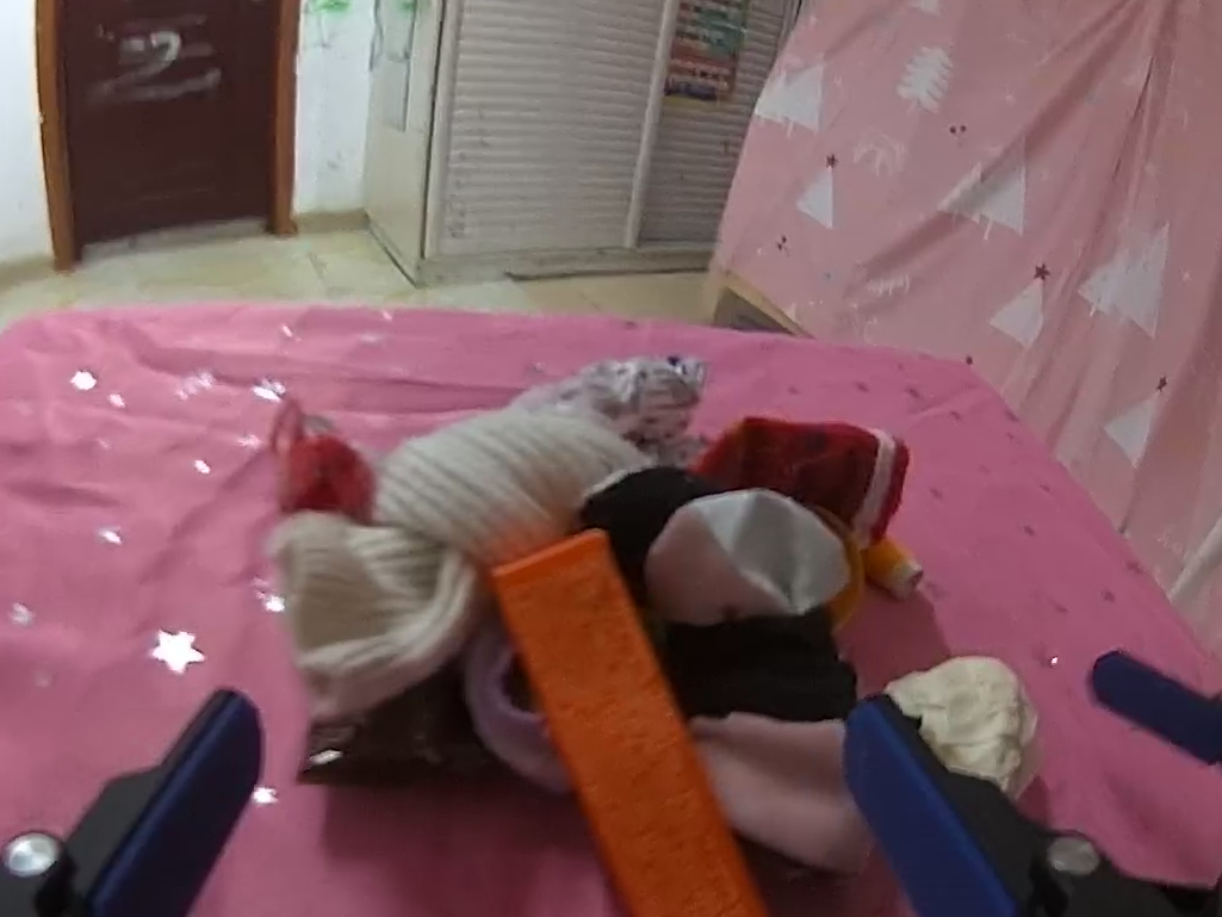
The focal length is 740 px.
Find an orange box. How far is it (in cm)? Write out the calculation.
Position in the image: (628, 757)
Endpoints: (571, 789), (692, 736)
Span in the image = √((692 - 571)² + (789 - 736)²) = 132 px
True span ≈ 2.4 cm
Distance from the camera = focal length · true span / span in the image = 740 · 2.4 / 132 = 13.5 cm
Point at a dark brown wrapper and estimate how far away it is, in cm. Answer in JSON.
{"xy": [392, 744], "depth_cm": 15.6}
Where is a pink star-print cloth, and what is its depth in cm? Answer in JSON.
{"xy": [123, 518], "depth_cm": 22.0}
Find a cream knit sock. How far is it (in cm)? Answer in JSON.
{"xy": [444, 531], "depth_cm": 15.4}
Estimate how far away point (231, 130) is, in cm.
213.9
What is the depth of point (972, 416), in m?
0.37
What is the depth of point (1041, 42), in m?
1.07
